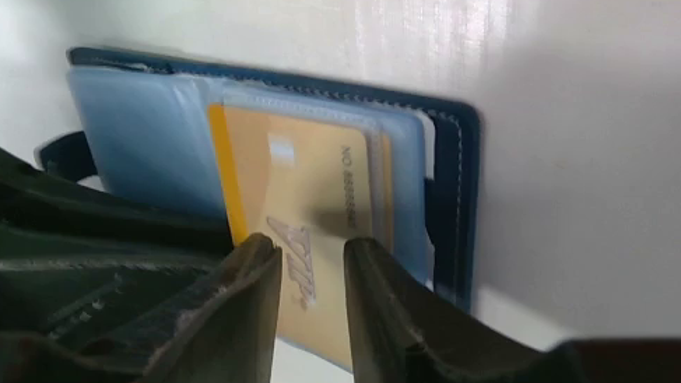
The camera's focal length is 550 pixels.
Input: Moving the thin tan credit card horizontally to reach the card holder at column 453, row 188: right or left?
Output: right
Input: fingertips short of the thin tan credit card after moving the gripper 1 centimeter forward? Yes or no?
Output: yes
